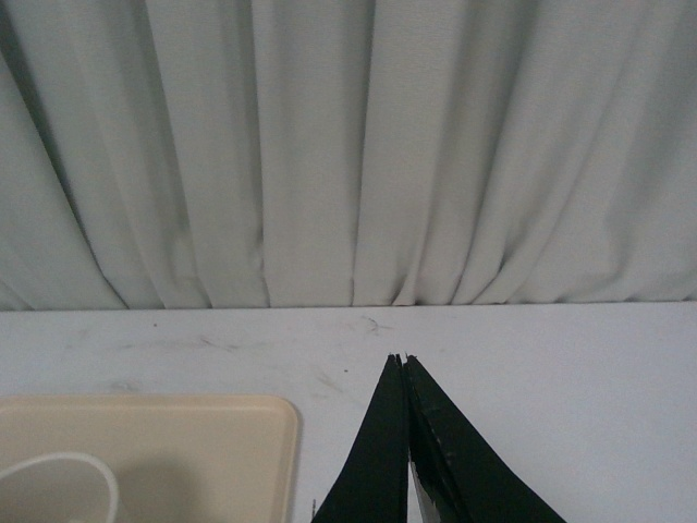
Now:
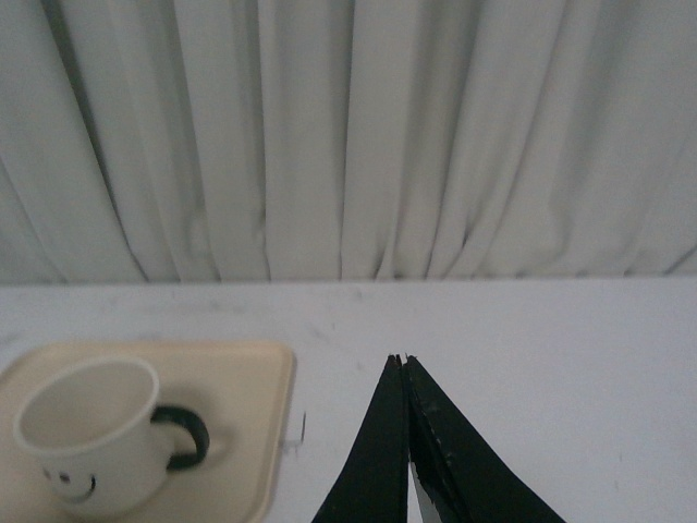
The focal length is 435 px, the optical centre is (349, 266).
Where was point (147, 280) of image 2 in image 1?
[125, 306]
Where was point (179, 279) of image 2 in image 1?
[162, 305]
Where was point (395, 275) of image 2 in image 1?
[417, 302]
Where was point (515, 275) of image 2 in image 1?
[557, 300]
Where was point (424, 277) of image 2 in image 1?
[450, 303]
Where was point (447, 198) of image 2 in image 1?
[484, 216]
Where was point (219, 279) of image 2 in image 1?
[209, 305]
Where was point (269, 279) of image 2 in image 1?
[268, 306]
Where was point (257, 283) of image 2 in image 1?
[254, 311]
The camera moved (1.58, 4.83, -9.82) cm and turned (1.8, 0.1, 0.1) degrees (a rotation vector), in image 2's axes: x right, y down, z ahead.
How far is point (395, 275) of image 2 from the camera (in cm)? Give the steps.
Same point in image 1: (417, 302)
Lens distortion: small
Without the rotation = (417, 302) rotated by (-1.8, -0.1, -0.1) degrees = (417, 316)
Parallax in y = 316 − 275 = 41 px
Pixels from centre = 316 − 266 = 50 px
Depth = (focal length × move down − pixels from centre × move ahead) ÷ parallax = (435 × 4.83 − 50 × (-9.82)) ÷ 41 = (2101.05 − (-491)) ÷ 41 = 2592.05 ÷ 41 = 63.2 cm
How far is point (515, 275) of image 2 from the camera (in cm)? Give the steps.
Same point in image 1: (557, 300)
Lens distortion: small
Without the rotation = (557, 300) rotated by (-1.8, -0.1, -0.1) degrees = (557, 313)
Parallax in x = 557 − 515 = 42 px
Pixels from centre = 557 − 349 = 208 px
Depth = (focal length × move right − pixels from centre × move ahead) ÷ parallax = (435 × 1.58 − 208 × (-9.82)) ÷ 42 = (687.3 − (-2042.56)) ÷ 42 = 2729.86 ÷ 42 = 65.0 cm
